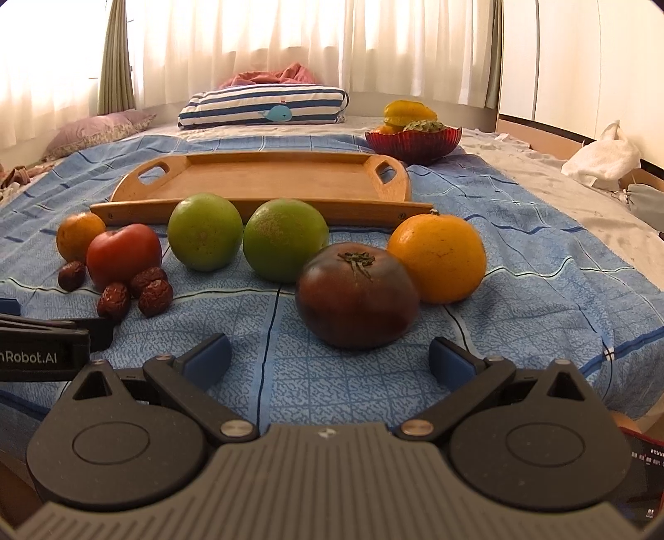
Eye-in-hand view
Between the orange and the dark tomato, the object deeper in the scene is the orange.
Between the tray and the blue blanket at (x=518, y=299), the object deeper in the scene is the tray.
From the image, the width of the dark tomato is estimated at 5.6 centimetres.
